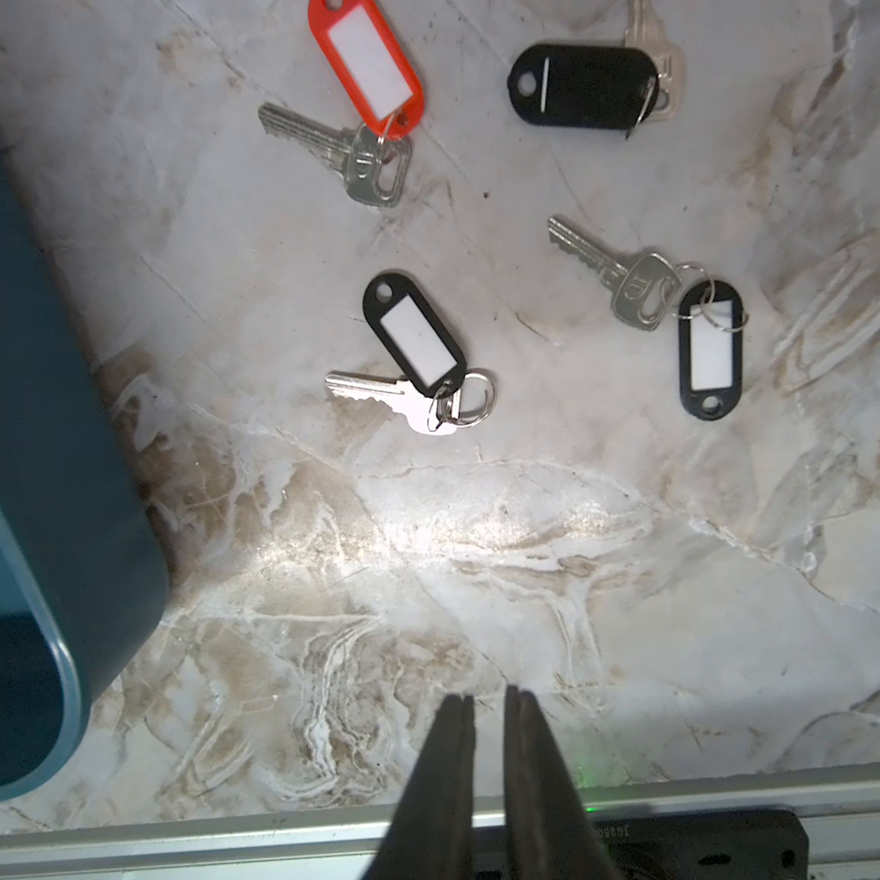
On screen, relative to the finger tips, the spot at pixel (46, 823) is lower.
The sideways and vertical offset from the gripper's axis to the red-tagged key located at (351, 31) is 5 centimetres left and 13 centimetres up.
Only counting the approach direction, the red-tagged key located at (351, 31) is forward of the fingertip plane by 14 centimetres.
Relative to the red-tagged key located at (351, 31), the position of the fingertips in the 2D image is lower.
